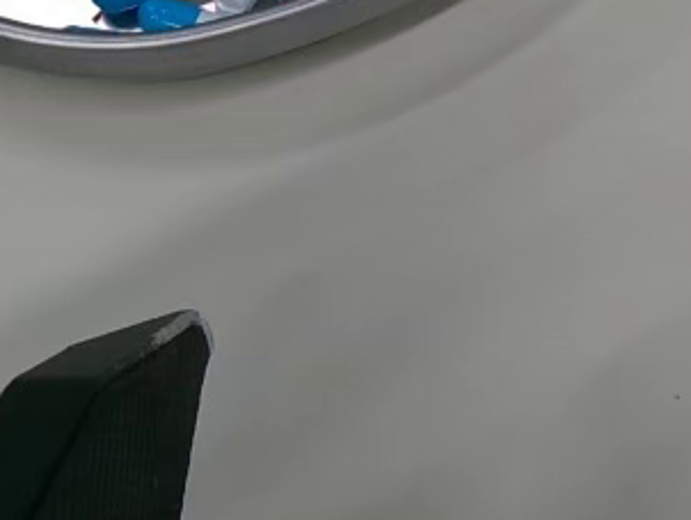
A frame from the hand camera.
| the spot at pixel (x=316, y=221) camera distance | 15.9 centimeters |
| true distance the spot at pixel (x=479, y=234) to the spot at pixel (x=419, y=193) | 1.3 centimeters |
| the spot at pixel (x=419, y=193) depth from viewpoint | 15.9 centimeters |
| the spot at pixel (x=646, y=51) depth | 16.5 centimeters |
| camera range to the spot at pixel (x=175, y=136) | 16.3 centimeters |
